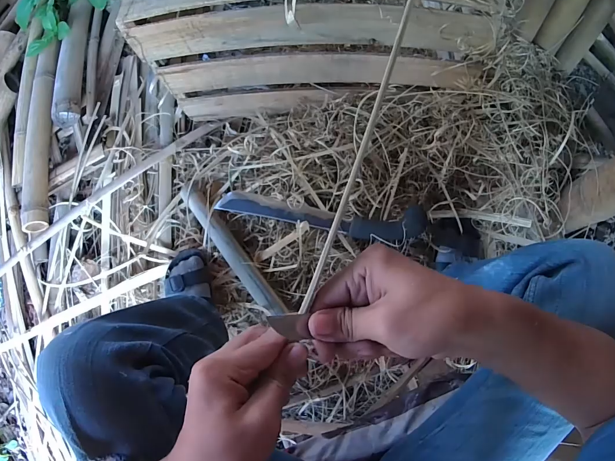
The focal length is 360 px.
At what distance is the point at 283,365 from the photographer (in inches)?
8.52

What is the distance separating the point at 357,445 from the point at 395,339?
0.36 metres

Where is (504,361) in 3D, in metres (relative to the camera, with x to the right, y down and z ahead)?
(0.143, 0.088, 0.213)

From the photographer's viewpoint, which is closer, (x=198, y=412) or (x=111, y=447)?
(x=198, y=412)

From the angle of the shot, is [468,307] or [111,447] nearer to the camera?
[468,307]

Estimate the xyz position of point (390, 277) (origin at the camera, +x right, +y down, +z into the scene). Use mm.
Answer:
(51, 28, 212)

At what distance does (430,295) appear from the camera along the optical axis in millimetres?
198

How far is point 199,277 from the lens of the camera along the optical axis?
675mm

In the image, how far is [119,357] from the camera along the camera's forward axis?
268mm

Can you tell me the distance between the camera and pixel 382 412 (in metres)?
0.49

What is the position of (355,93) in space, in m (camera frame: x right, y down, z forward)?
(0.100, -0.271, 0.669)

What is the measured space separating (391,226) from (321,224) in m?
0.13

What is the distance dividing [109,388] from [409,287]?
242 millimetres

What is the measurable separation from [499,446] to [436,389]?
18.9 cm

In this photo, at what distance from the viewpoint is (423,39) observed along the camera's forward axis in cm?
48.2

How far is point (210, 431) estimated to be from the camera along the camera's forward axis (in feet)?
0.58

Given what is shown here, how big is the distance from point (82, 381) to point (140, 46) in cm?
50.1

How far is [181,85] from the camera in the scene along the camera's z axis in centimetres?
62.2

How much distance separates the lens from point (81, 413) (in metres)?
0.22

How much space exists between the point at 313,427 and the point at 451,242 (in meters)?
0.42
